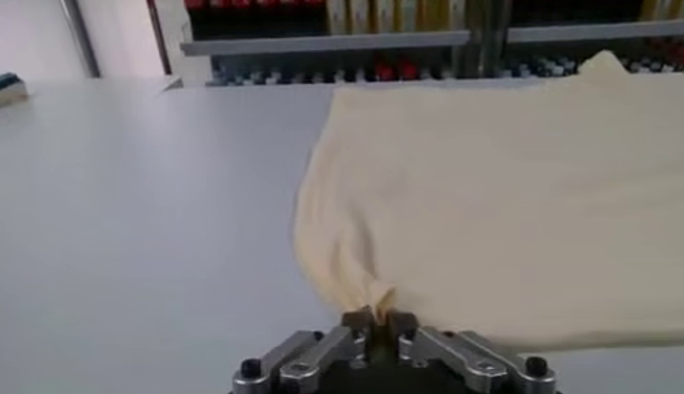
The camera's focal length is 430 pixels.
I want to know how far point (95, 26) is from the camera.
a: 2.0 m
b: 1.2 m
a
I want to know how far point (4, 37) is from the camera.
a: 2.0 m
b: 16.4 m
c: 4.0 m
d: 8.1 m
a
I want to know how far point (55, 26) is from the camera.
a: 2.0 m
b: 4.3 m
a
